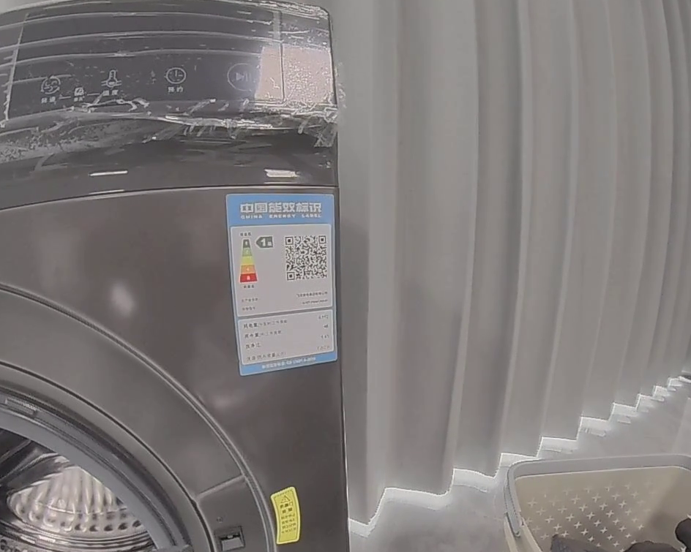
(1) What's the camera depth reading for the basket at pixel x=598, y=497 in m?
Solution: 0.481
(2) I want to know how far the basket at pixel x=598, y=497 is from the point at x=235, y=351. Use m.
Solution: 0.637
(3) If I'm looking through this camera, how far away is the point at x=315, y=119 in m?
Solution: 0.220
(4) How far is the point at x=536, y=97 from where the picture was taken in m?
Solution: 0.870
